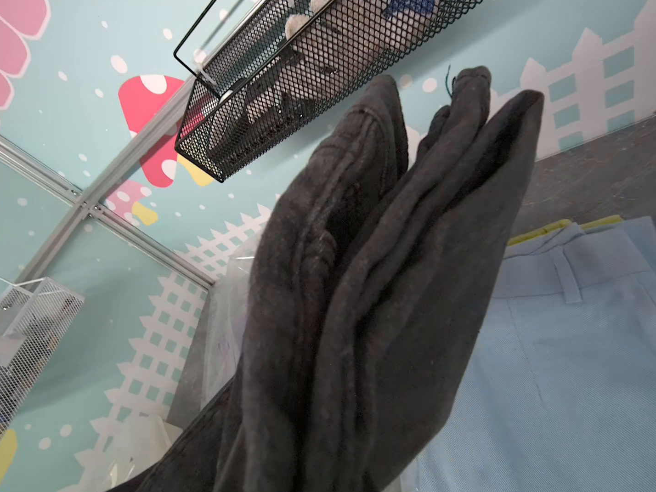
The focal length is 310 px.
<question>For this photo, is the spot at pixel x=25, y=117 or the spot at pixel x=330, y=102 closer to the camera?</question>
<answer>spot at pixel x=330, y=102</answer>
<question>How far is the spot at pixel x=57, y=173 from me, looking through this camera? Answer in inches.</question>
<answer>27.4</answer>
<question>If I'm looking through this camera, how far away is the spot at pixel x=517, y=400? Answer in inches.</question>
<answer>12.1</answer>
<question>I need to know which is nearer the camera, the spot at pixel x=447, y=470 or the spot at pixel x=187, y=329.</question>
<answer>spot at pixel x=447, y=470</answer>
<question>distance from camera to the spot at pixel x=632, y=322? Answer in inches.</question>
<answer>11.1</answer>
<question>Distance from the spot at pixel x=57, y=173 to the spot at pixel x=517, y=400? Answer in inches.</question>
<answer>38.5</answer>
